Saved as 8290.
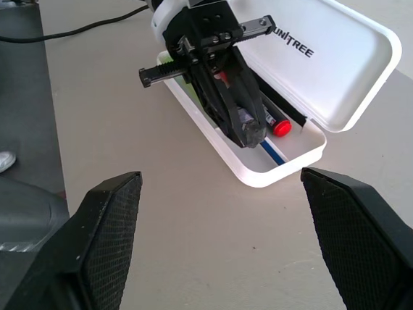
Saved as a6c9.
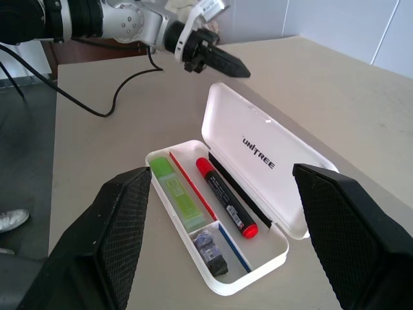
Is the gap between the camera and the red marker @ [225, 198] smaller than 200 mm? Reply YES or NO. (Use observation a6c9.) NO
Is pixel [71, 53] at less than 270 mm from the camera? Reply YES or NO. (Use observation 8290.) NO
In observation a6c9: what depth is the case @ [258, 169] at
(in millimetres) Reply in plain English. Roughly 298 mm.
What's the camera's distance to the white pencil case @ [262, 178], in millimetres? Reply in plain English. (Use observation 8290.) That's 244 mm.
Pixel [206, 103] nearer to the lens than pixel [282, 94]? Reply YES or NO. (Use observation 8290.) YES
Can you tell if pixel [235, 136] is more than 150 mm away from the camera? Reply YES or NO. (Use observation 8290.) YES
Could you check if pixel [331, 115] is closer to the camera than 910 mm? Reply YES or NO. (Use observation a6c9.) YES
